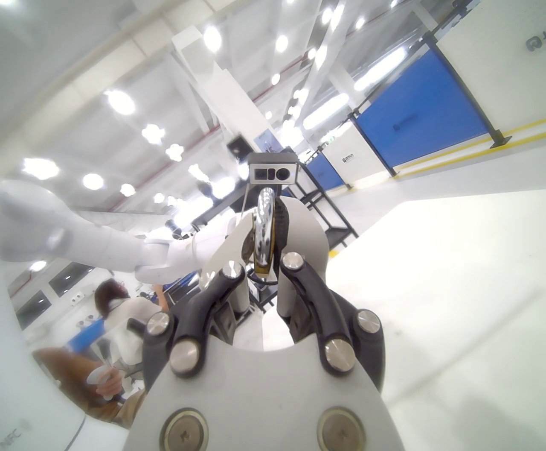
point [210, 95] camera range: 340 cm.
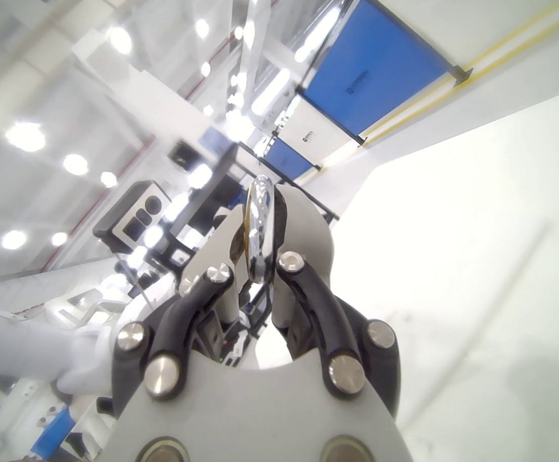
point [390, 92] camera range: 229 cm.
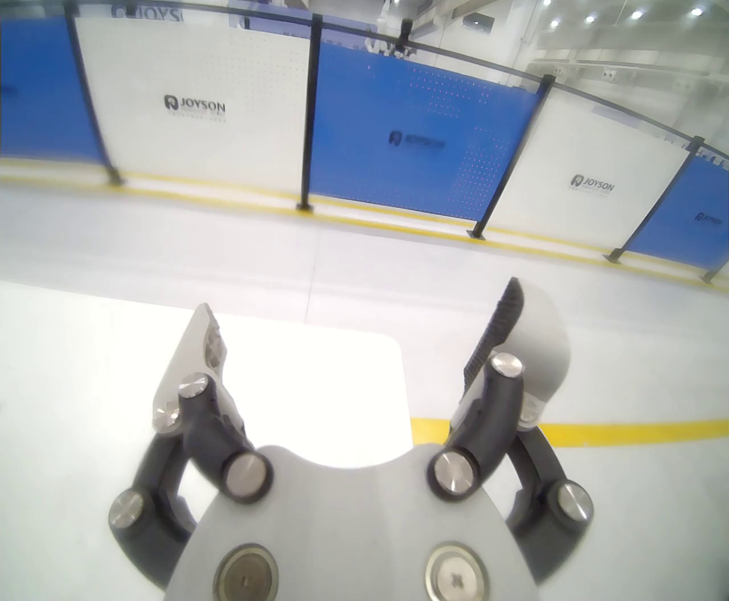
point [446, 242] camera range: 218 cm.
